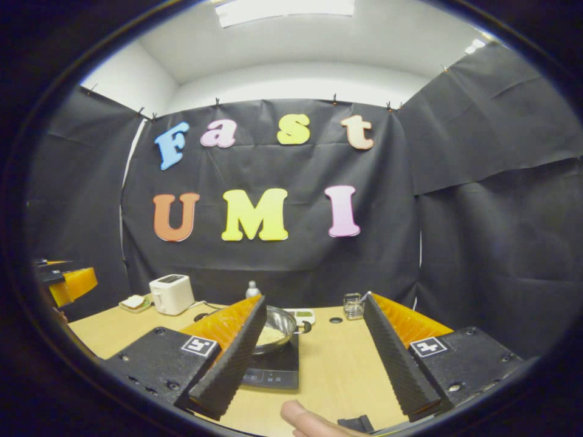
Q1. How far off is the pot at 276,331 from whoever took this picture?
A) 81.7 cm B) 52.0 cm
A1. B

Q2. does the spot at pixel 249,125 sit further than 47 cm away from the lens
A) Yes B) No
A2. A

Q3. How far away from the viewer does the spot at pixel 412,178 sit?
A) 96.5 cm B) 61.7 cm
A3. A

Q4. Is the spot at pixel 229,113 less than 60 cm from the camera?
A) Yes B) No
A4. B

